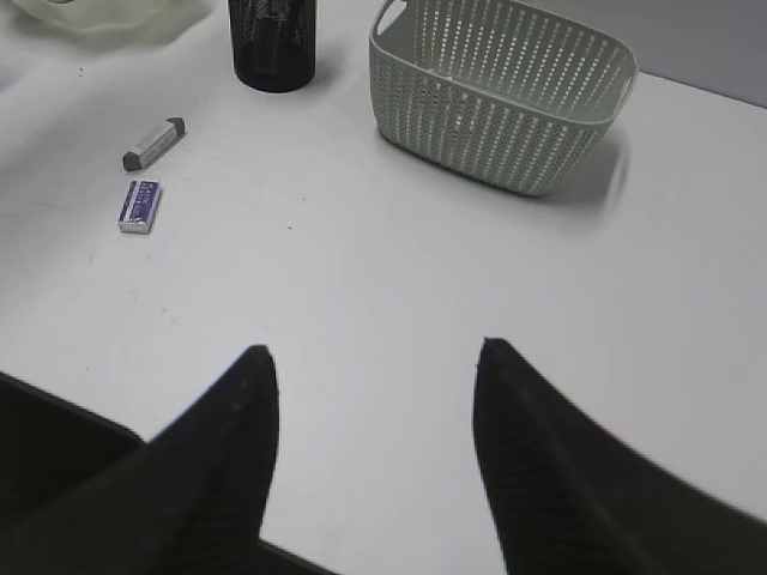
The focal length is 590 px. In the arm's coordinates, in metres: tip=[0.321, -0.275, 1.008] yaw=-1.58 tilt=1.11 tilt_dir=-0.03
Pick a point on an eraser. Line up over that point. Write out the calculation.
Eraser: pixel (139, 205)
Where the gripper would land: below the picture
Error right in the picture: about -0.160 m
Error up in the picture: about 0.257 m
Picture right, in the arm's axes = (cos(yaw), sin(yaw)) = (cos(-1.58), sin(-1.58)) = (-0.009, -1.000)
Picture up, in the arm's axes = (-sin(yaw), cos(yaw)) = (1.000, -0.009)
Move = error right * picture right + error up * picture up = -0.160 * (-0.009, -1.000) + 0.257 * (1.000, -0.009) = (0.258, 0.158) m
New position = tip + move = (0.321, -0.275) + (0.258, 0.158) = (0.579, -0.117) m
Distance to move = sqrt(0.258^2 + 0.158^2) = 0.303 m
Lined up before moving (within 0.02 m)? 0.303 >= 0.02, so no
